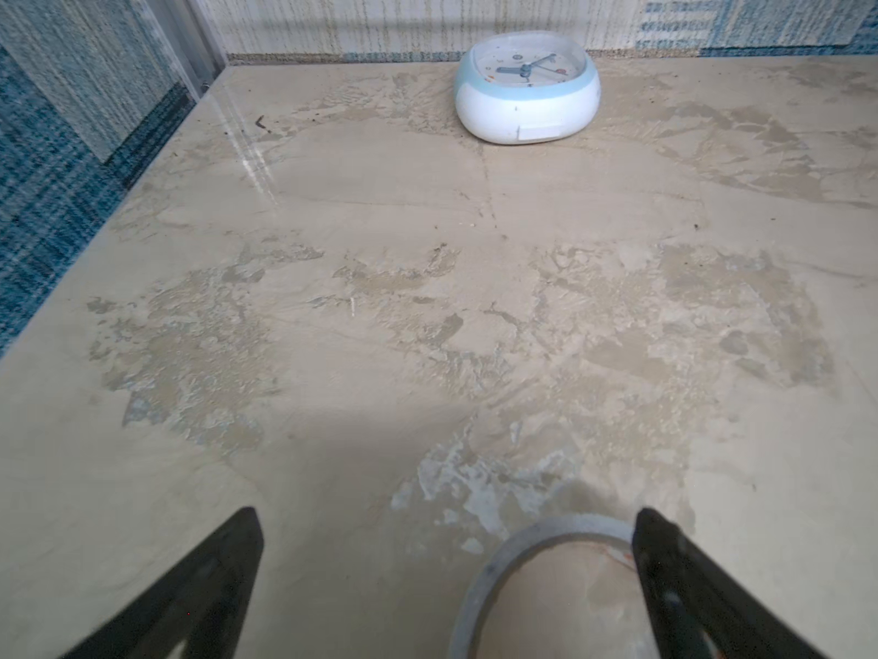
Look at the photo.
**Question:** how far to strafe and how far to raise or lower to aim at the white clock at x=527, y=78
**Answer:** 5.6cm to the right, 11.4cm up

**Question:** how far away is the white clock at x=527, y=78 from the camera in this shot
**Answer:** about 26.5cm

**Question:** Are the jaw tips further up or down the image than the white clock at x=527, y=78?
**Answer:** down

